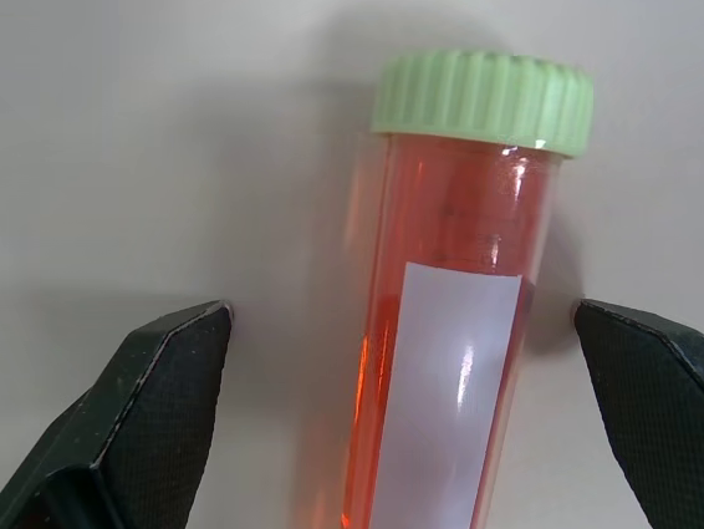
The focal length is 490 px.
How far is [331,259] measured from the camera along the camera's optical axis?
9.9cm

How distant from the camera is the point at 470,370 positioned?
0.273 feet

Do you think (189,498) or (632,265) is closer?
(189,498)

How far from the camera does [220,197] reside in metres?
0.10

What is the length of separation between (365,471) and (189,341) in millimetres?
43

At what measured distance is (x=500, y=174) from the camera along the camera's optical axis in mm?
78

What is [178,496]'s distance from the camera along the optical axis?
0.233 ft

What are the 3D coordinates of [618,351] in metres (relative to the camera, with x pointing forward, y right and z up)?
(0.083, 0.046, -0.015)

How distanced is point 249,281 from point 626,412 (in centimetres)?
7.2

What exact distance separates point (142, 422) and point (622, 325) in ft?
0.25

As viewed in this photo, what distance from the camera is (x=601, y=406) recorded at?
0.09 metres

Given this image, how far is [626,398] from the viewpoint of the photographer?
8.1 centimetres

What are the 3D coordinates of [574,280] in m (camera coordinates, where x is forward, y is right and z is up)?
(0.100, 0.045, -0.003)

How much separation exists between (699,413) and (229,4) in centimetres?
10.0

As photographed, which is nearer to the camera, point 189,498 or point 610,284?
point 189,498

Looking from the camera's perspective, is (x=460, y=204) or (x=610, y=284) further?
(x=610, y=284)

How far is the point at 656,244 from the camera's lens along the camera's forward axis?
9.8 cm

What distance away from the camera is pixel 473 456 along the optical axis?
88 millimetres

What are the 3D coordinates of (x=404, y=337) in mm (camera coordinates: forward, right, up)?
(86, 9, -13)

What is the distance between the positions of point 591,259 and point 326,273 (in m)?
0.05

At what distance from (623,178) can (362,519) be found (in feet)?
0.28
